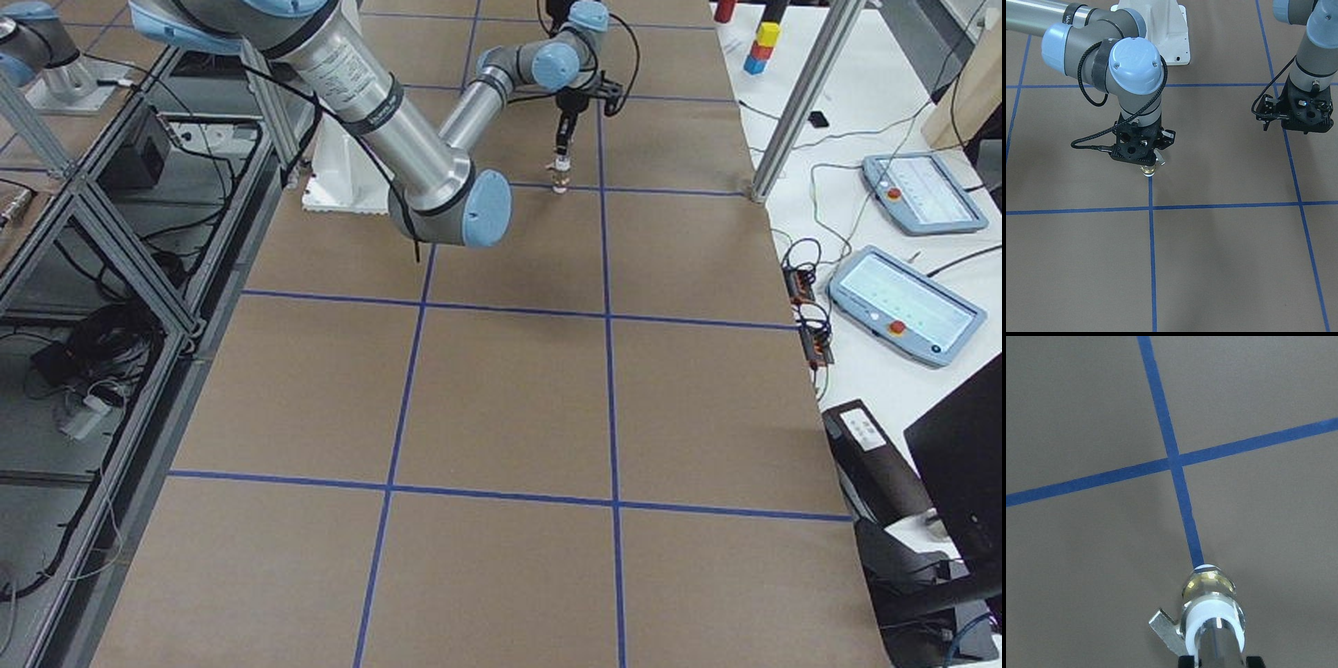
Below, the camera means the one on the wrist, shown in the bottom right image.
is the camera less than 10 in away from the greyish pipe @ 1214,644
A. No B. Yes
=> B. Yes
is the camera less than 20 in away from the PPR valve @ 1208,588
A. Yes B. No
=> A. Yes
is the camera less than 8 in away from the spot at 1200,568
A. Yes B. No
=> B. No
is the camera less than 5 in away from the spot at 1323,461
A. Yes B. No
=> B. No
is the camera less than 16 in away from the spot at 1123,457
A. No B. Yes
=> B. Yes
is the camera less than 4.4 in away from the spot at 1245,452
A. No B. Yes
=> A. No
